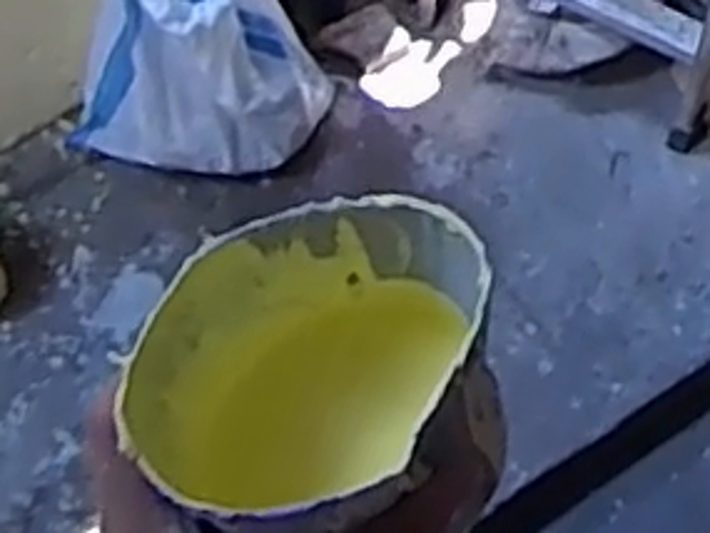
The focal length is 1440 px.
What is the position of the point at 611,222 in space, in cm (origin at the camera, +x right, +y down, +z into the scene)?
(44.1, -7.5, 246.4)

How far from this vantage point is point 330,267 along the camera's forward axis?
437 millimetres

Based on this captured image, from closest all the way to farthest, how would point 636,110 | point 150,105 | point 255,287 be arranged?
point 255,287 < point 150,105 < point 636,110

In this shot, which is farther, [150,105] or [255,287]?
[150,105]

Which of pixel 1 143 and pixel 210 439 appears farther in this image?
pixel 1 143

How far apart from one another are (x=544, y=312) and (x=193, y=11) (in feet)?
2.606

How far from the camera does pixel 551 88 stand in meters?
2.512

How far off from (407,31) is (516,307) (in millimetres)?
547

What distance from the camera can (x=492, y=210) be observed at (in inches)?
97.41

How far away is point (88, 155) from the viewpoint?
2.355 m

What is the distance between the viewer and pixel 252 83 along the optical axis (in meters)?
2.232

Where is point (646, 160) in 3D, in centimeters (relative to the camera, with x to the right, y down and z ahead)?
(50.9, -18.5, 249.8)

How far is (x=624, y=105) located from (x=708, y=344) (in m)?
0.453

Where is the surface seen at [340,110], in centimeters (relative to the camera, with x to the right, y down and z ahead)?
(-2.6, -27.4, 253.5)

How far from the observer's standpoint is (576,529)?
2.425 meters

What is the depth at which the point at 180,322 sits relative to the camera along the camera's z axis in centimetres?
41.2

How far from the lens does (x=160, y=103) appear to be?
229.2 cm

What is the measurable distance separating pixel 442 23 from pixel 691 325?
0.691 metres

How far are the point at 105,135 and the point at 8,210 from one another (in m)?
0.206

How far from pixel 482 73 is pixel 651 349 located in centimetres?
56.9

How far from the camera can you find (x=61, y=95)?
92.58 inches

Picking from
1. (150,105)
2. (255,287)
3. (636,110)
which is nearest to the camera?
(255,287)

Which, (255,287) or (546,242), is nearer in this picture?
(255,287)
